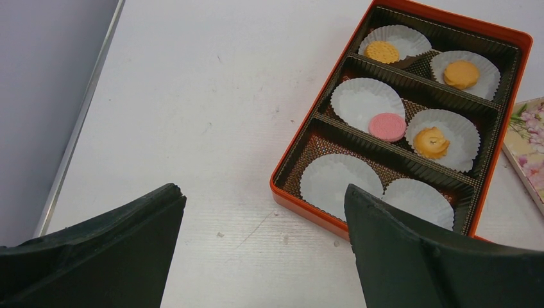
Annotating this image, I draw a line starting at the orange-yellow cookie located at <380, 51> and ending at the gripper. Does it head right or left?
left
If the gripper must move away from the pink round cookie located at <388, 123>, should it shift left or right in this view?
left
